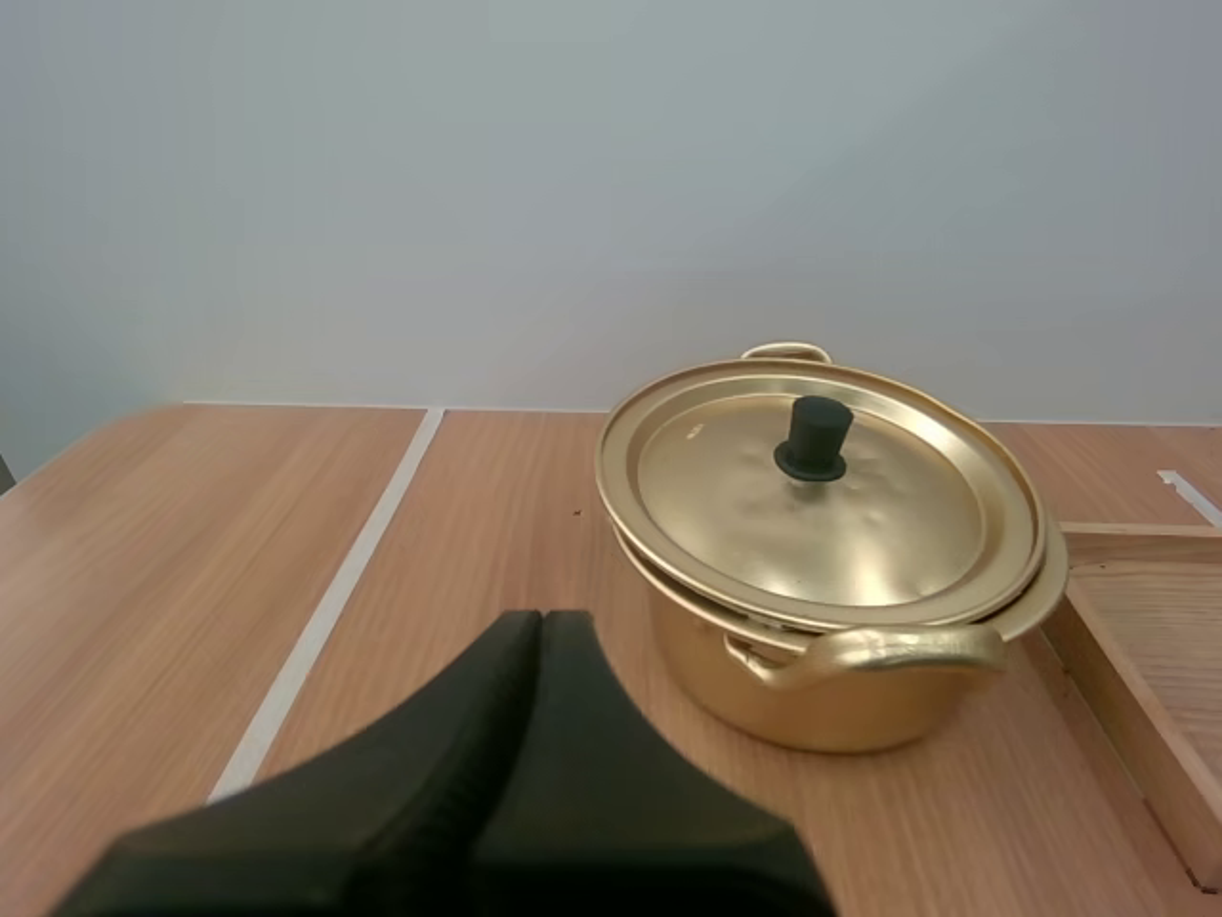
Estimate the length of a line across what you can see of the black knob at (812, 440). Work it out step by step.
Actual span ~ 3.2 cm
Edge pixels: (807, 479), (818, 396)
Apparent span = sqrt((818 - 807)**2 + (479 - 396)**2) = 84 px
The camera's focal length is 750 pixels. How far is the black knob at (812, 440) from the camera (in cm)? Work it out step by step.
Depth = focal length * actual span / apparent span = 750 * 3.2 / 84 = 28.6 cm
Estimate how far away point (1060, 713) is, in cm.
28.3
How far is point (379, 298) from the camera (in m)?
0.466
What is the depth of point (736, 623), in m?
0.229
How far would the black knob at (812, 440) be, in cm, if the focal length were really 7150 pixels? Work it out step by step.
Depth = focal length * actual span / apparent span = 7150 * 3.2 / 84 = 272.4 cm
